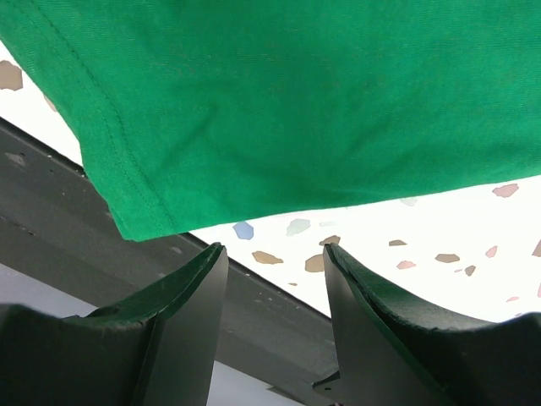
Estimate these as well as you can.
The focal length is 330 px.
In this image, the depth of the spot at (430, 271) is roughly 7.8 inches.
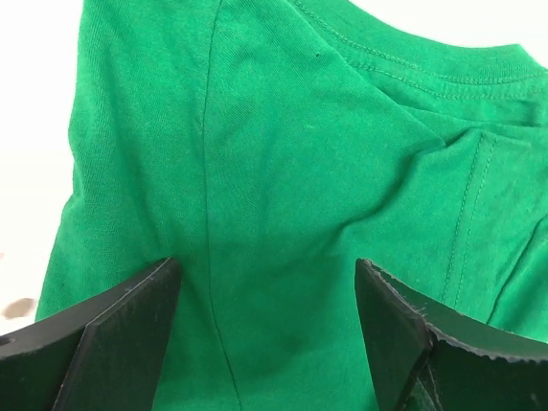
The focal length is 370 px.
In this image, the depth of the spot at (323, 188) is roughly 6.2 inches.
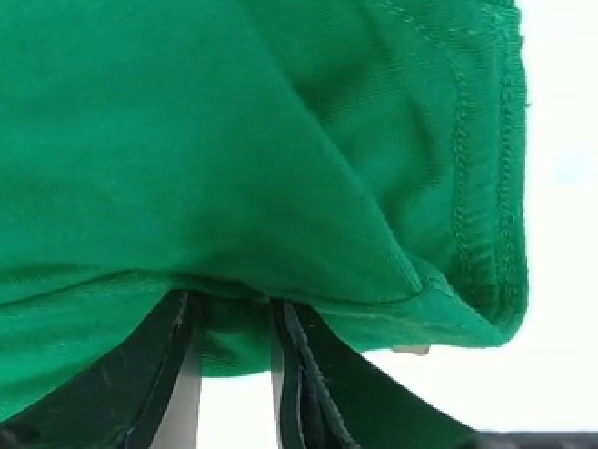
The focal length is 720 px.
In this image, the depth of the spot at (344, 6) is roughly 4.6 inches.
